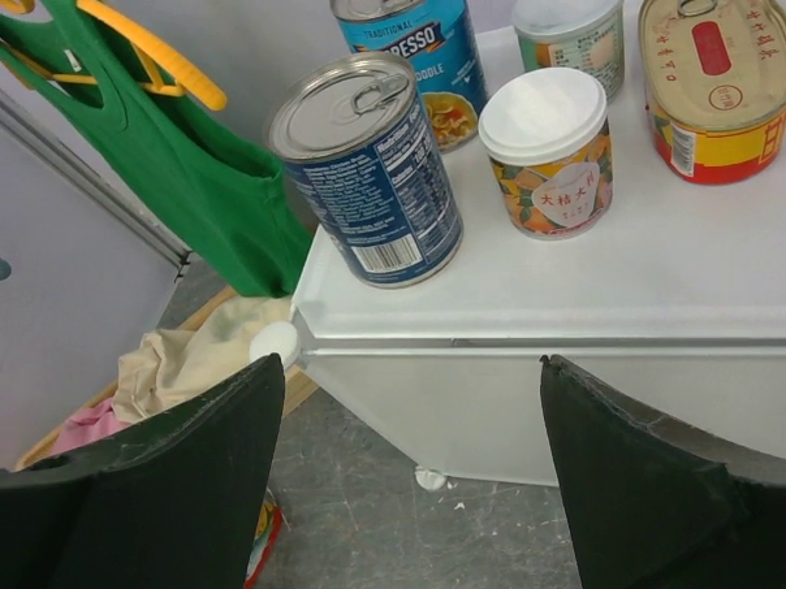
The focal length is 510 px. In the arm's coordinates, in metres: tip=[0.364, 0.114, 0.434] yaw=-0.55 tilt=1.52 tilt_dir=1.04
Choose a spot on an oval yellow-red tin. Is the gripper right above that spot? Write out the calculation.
Oval yellow-red tin: at (721, 59)
Where the gripper would land: (501, 485)
Offset right in the image ≈ 0.157 m
Offset up in the image ≈ 0.203 m
Image right, in the arm's axes = (cos(yaw), sin(yaw)) = (cos(-0.55), sin(-0.55)) = (0.853, -0.523)
Image up, in the arm's axes = (-sin(yaw), cos(yaw)) = (0.523, 0.853)
Move = offset right · image right + offset up · image up = 0.157 · (0.853, -0.523) + 0.203 · (0.523, 0.853) = (0.240, 0.091) m
Target = tip + move = (0.364, 0.114) + (0.240, 0.091) = (0.604, 0.205) m
Distance to move = √(0.240² + 0.091²) = 0.257 m
Lined up (within 0.02 m)? 0.257 ≥ 0.02, so no
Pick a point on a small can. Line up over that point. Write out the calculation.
Small can: at (352, 135)
Where the gripper would land: (501, 485)
Offset right in the image ≈ -0.032 m
Offset up in the image ≈ 0.139 m
Image right, in the arm's axes = (cos(yaw), sin(yaw)) = (cos(-0.55), sin(-0.55)) = (0.853, -0.523)
Image up, in the arm's axes = (-sin(yaw), cos(yaw)) = (0.523, 0.853)
Move = offset right · image right + offset up · image up = -0.032 · (0.853, -0.523) + 0.139 · (0.523, 0.853) = (0.045, 0.135) m
Target = tip + move = (0.364, 0.114) + (0.045, 0.135) = (0.409, 0.249) m
Distance to move = √(0.045² + 0.135²) = 0.142 m
Lined up to begin with (within 0.02 m)? 0.142 ≥ 0.02, so no
